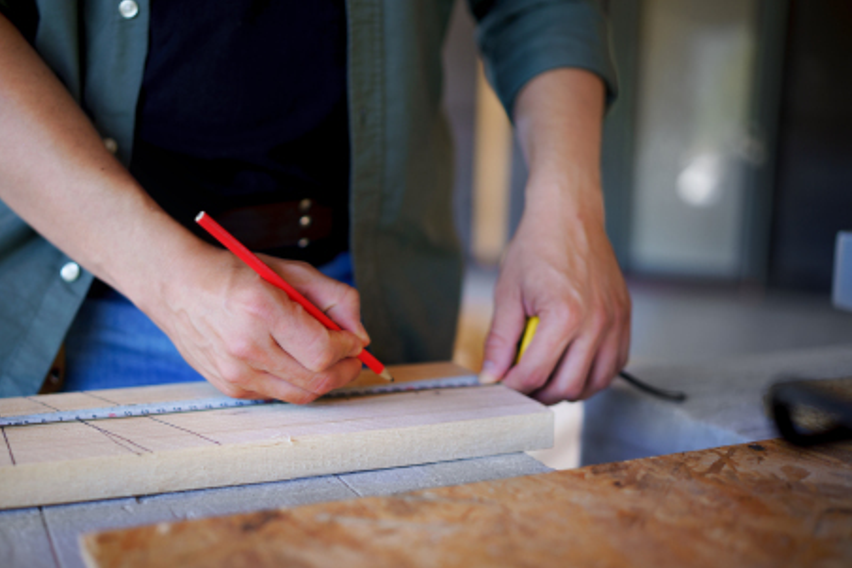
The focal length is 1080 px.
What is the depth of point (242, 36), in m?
0.811
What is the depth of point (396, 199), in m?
0.899
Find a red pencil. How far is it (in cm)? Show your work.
Pixel: (281, 285)
Opposite edges: (198, 214), (391, 378)
Size in pixels = sqrt((391 - 198)**2 + (378 - 214)**2) = 253 px
True size ~ 16.1 cm
Distance from the camera = focal length * true size / size in pixels = 1080 * 16.1 / 253 = 68.7 cm
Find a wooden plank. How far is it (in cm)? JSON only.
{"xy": [223, 444], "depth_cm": 62.5}
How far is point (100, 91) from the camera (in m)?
0.793
